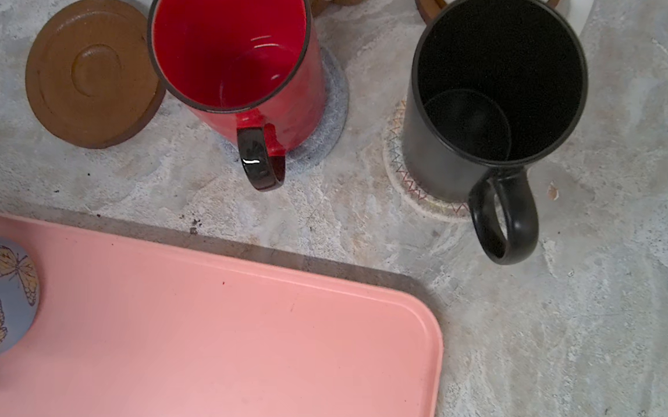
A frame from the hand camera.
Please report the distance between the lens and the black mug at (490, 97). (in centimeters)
Approx. 27.1 centimeters.

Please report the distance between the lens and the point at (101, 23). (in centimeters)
Approx. 32.3 centimeters.

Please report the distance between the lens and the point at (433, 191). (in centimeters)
Approx. 26.1 centimeters.

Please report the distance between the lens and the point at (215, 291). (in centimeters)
Approx. 28.7 centimeters.

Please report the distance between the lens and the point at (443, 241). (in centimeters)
Approx. 27.6 centimeters.

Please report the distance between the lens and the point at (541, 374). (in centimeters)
Approx. 25.4 centimeters.

